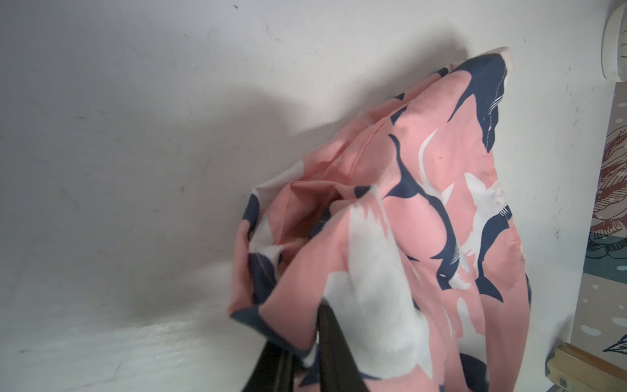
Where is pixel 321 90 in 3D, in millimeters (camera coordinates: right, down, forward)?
(6, -55, 128)

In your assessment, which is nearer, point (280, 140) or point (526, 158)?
point (280, 140)

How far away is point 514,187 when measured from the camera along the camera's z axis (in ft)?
0.87

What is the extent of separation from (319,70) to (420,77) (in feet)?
0.29

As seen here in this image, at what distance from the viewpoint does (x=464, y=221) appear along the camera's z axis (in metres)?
0.21

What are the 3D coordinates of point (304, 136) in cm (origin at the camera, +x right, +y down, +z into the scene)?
(-0.4, -3.0, 12.6)

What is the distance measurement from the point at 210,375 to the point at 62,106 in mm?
132

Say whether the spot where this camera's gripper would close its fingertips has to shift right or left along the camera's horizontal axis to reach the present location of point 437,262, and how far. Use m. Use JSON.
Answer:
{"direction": "right", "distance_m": 0.093}

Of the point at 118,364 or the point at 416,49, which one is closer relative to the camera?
the point at 118,364

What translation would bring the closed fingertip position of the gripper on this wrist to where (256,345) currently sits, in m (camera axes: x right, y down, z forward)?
(-0.032, 0.033, 0.032)

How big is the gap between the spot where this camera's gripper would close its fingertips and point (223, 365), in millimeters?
66

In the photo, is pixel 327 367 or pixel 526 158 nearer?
pixel 327 367

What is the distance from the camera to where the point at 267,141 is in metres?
0.12

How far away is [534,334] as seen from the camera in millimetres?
351

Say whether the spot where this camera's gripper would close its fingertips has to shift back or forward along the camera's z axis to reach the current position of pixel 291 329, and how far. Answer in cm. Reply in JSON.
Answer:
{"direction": "back", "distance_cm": 2.5}

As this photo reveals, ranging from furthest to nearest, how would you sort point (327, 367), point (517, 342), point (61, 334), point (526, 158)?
point (526, 158), point (517, 342), point (61, 334), point (327, 367)

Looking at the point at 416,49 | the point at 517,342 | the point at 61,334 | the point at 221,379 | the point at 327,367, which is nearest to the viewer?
the point at 327,367

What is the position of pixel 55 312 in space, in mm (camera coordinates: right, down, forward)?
(-101, 44, 86)

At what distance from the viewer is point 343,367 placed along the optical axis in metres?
0.06

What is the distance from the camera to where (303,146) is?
126 millimetres

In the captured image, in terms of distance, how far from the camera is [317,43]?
0.407 ft

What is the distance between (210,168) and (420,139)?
12.8 cm

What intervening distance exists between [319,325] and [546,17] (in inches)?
16.22

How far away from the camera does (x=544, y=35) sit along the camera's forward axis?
0.27 m

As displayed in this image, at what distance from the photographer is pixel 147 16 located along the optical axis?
0.09 m

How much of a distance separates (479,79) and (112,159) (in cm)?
22.0

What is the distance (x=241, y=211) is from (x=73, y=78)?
0.08 meters
